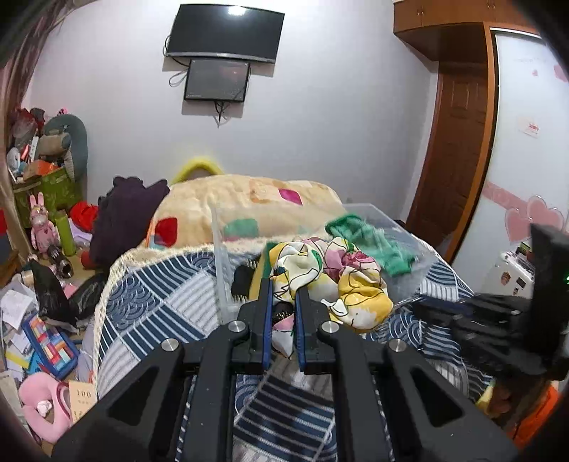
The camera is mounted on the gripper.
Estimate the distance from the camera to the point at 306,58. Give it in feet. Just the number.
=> 4.0
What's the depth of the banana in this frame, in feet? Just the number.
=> No banana in view
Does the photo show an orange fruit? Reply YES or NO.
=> NO
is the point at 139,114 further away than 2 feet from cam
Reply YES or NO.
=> YES
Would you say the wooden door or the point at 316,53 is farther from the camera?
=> wooden door
